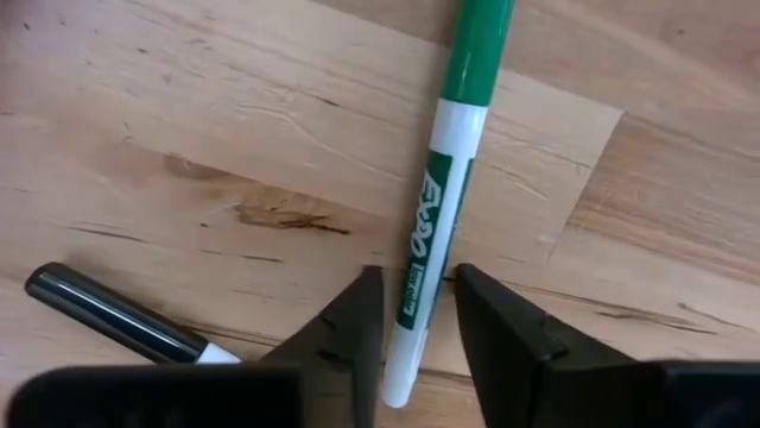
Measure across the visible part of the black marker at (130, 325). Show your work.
Real span: about 1.1 cm
Opposite edges: (121, 344), (141, 305)
Apparent span = sqrt((141 - 121)^2 + (344 - 305)^2) = 44 px
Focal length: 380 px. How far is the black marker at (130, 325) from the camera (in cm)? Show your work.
Depth = focal length * real span / apparent span = 380 * 1.1 / 44 = 9.5 cm
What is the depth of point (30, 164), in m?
0.088
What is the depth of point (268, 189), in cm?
9.1
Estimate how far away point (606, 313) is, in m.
0.105
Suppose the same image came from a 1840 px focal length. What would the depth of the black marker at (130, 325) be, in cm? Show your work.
Depth = focal length * real span / apparent span = 1840 * 1.1 / 44 = 46.0 cm
